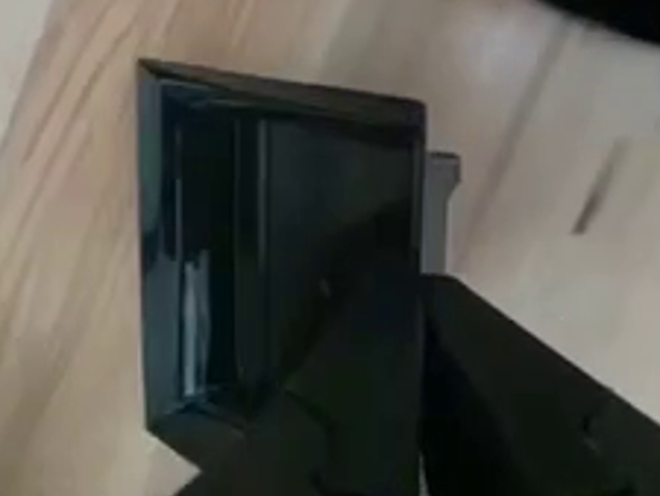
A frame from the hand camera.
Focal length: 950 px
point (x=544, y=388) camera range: 77 mm
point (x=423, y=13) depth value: 149 mm
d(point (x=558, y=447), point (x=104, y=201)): 107 mm
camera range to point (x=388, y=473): 64 mm
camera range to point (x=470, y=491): 83 mm
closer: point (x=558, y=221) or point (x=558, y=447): point (x=558, y=447)
